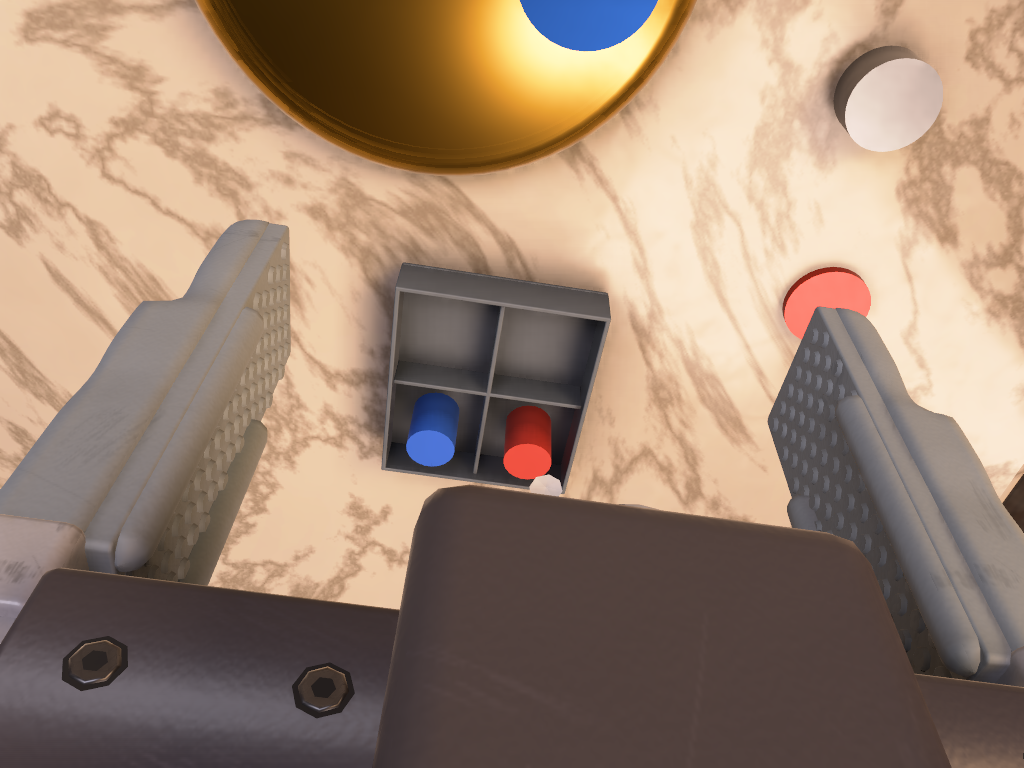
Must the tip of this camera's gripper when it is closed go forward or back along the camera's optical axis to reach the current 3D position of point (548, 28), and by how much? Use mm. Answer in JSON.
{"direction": "forward", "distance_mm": 240}

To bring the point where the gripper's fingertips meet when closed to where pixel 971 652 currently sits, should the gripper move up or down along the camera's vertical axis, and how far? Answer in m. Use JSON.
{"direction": "down", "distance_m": 0.040}

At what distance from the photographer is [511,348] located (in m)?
0.551

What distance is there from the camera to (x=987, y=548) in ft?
0.345

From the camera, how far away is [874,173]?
1.553 feet

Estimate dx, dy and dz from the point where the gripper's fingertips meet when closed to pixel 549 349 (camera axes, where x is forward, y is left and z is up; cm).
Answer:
(39.3, -1.8, 1.2)

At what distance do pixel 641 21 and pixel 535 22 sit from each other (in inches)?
1.97

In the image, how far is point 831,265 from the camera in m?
0.510

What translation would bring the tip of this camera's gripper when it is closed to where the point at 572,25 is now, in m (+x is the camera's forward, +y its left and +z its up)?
(0.239, -0.022, 0.160)

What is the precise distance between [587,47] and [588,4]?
1.9 centimetres

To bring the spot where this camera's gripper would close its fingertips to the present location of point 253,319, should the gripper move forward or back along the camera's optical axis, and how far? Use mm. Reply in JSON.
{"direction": "back", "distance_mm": 34}

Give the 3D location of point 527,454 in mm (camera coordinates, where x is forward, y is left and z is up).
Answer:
(554, -10, -47)

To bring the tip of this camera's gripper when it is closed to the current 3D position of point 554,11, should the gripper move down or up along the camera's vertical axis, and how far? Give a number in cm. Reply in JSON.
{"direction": "up", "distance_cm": 16.5}

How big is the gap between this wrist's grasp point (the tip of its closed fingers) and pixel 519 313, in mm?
379

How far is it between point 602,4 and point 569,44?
0.023m

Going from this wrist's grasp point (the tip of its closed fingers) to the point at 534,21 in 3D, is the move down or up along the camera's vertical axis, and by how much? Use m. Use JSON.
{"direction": "up", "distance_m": 0.161}

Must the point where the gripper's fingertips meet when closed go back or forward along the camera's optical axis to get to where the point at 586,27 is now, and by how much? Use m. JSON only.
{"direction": "forward", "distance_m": 0.240}

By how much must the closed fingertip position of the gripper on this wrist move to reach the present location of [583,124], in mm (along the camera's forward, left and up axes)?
(280, -31, 125)

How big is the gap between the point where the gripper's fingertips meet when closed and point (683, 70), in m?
0.335

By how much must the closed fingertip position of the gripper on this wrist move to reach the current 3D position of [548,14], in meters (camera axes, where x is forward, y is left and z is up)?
(0.237, -0.011, 0.164)
